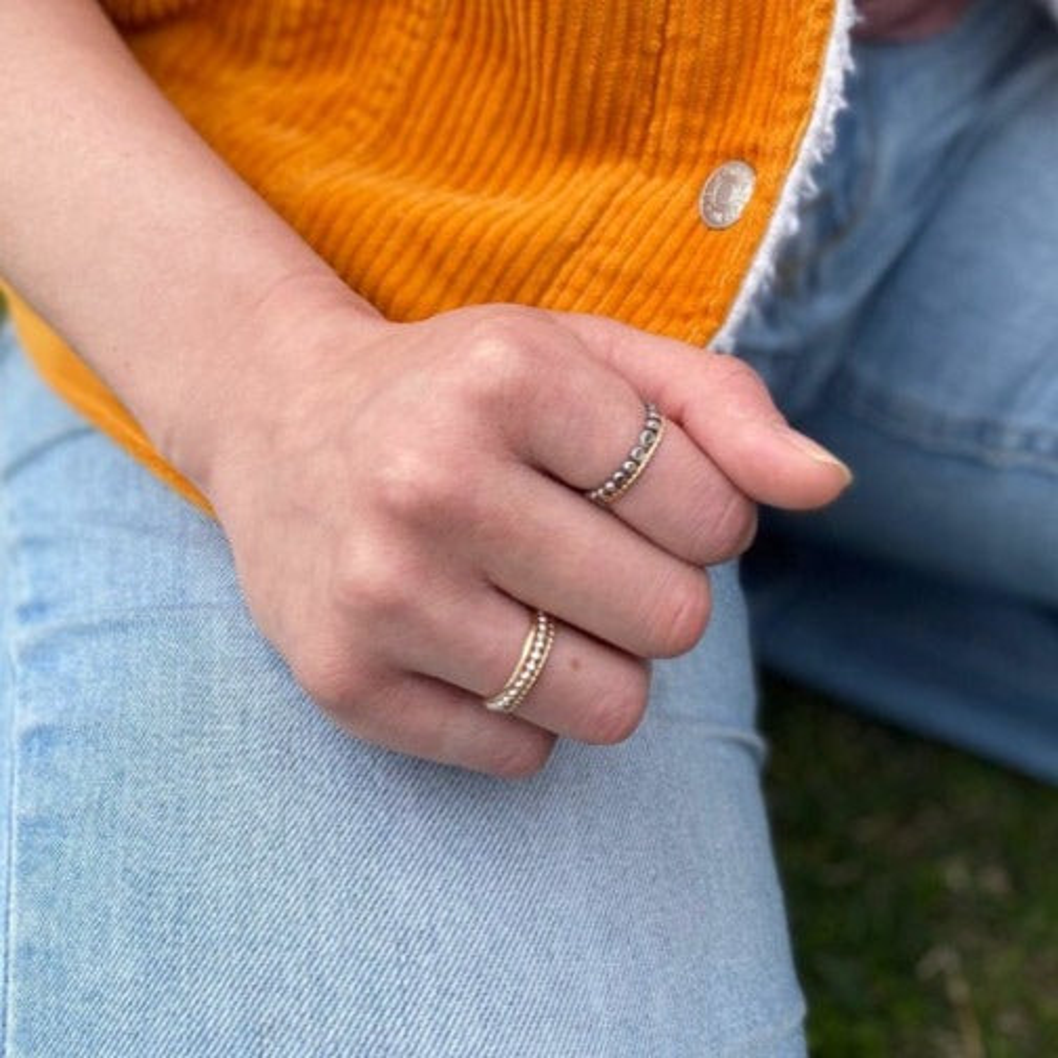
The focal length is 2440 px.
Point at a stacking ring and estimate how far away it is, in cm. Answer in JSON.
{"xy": [525, 664], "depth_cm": 39.0}
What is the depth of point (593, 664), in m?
0.39
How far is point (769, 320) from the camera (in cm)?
49.2
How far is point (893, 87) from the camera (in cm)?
49.6
